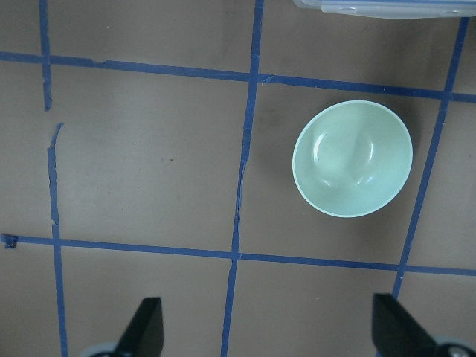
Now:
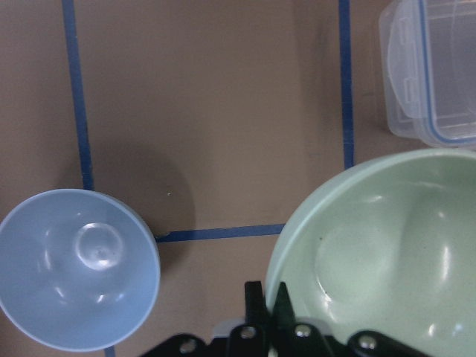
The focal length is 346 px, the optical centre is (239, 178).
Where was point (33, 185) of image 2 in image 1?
out of view
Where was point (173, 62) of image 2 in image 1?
out of view
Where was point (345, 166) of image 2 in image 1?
[254, 28]
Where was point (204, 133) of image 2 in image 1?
out of view
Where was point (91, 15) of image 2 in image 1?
out of view
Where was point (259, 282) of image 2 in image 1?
on the gripper
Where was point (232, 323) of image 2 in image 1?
on the gripper
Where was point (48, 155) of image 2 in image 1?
out of view
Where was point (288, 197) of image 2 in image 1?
[204, 46]
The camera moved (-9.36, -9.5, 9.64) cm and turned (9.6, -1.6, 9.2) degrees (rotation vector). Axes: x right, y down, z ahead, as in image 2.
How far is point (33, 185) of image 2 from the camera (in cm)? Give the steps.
Same point in image 1: out of view, so can't triangulate
Estimated depth ≈ 32.7 cm
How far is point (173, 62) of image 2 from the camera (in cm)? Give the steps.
Same point in image 1: out of view, so can't triangulate
Estimated depth ≈ 31.4 cm
